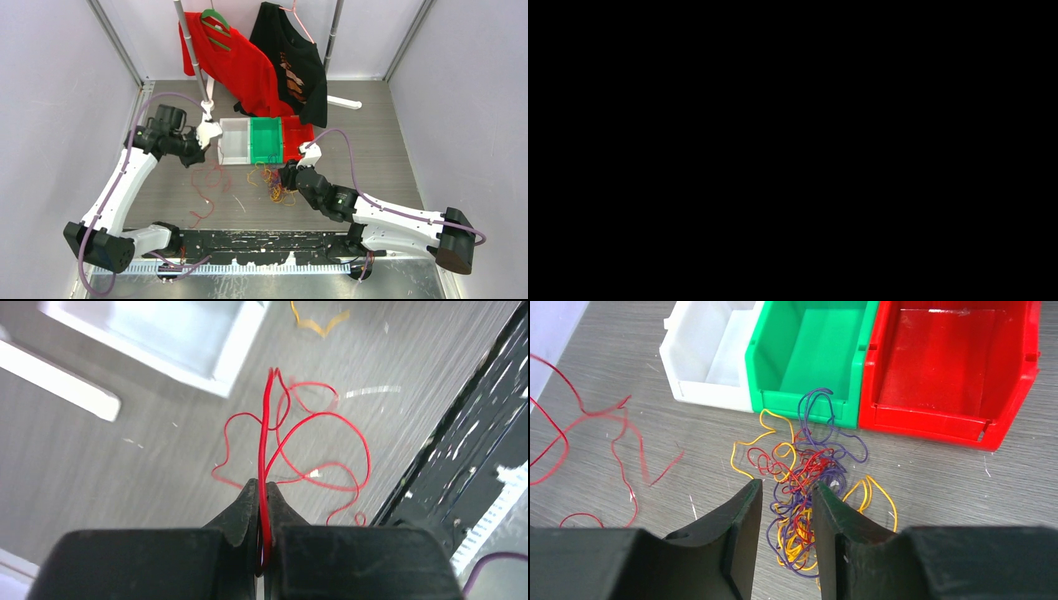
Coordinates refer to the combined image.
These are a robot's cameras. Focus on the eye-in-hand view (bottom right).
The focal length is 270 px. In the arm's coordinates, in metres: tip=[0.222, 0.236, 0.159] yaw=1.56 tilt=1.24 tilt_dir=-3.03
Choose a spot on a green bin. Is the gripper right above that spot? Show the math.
Green bin: pixel (779, 404)
Going straight down, the gripper lands at: (832, 516)
Gap right in the picture ≈ -0.044 m
Gap up in the picture ≈ 0.117 m
Picture right, in the arm's axes = (cos(yaw), sin(yaw)) = (cos(1.56), sin(1.56)) = (0.011, 1.000)
Picture up, in the arm's axes = (-sin(yaw), cos(yaw)) = (-1.000, 0.011)
Move = gap right * picture right + gap up * picture up = -0.044 * (0.011, 1.000) + 0.117 * (-1.000, 0.011) = (-0.117, -0.043) m
Goal = tip + move = (0.222, 0.236) + (-0.117, -0.043) = (0.105, 0.193) m
Distance to move = sqrt((-0.117)^2 + (-0.043)^2) = 0.125 m
Lined up (within 0.02 m)? 0.125 >= 0.02, so no
